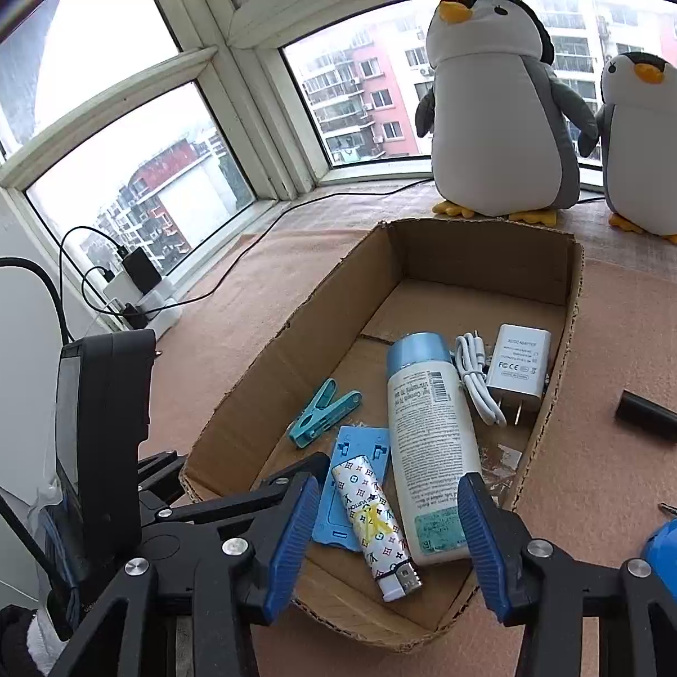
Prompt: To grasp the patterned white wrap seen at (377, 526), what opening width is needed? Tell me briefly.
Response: Measured across, the patterned white wrap seen at (377, 526) comes to 22 millimeters.

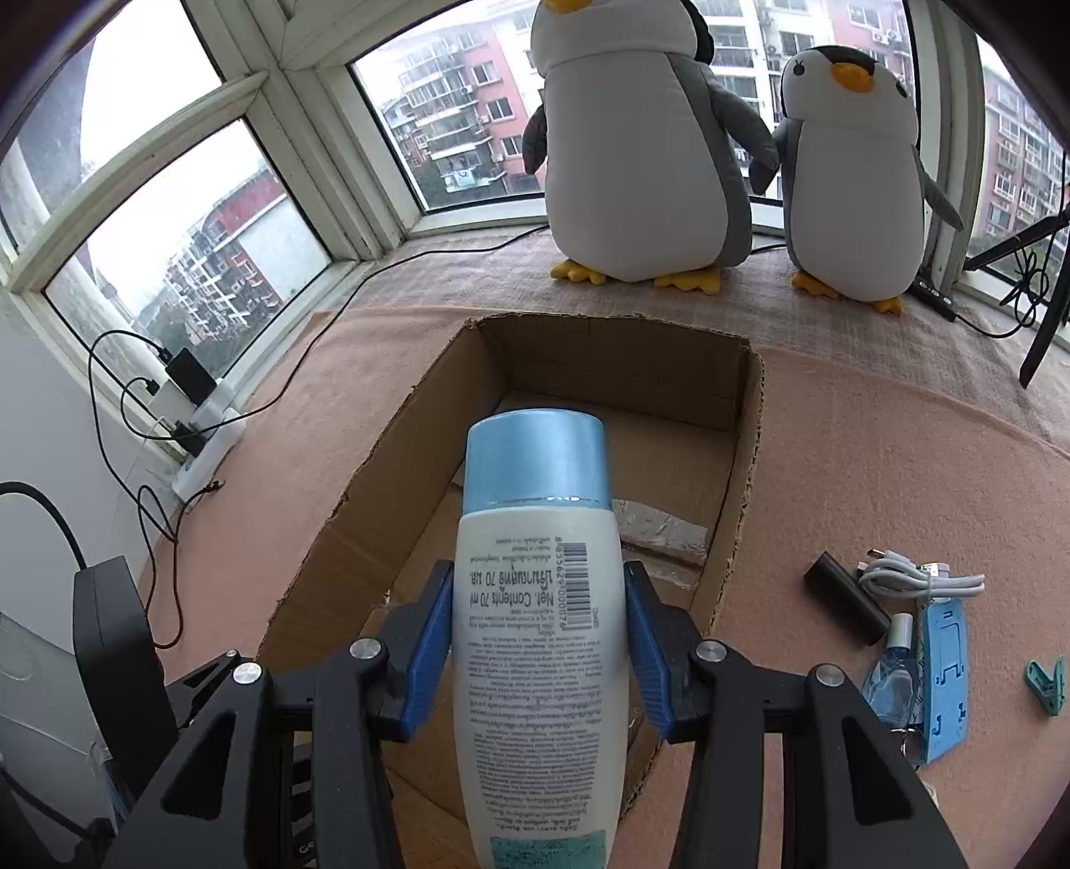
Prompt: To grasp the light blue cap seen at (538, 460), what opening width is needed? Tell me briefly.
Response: Measured across, the light blue cap seen at (538, 460) comes to 40 millimeters.

